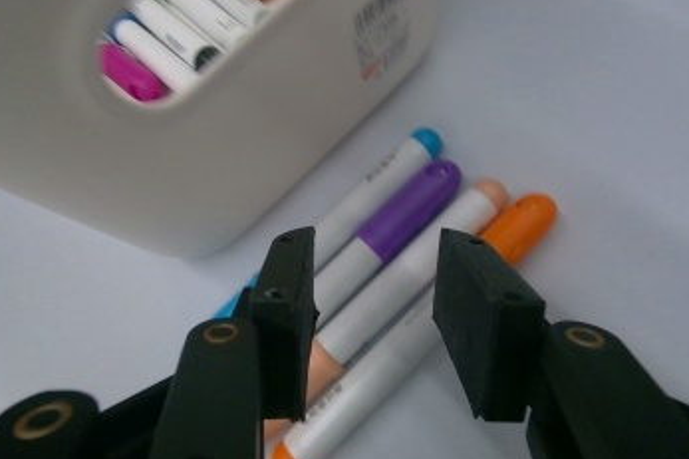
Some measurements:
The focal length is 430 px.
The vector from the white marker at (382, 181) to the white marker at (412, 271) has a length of thirty-eight millimetres.
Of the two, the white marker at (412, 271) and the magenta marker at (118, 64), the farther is the magenta marker.
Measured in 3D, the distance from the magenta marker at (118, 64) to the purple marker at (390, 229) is one hundred sixty-five millimetres.
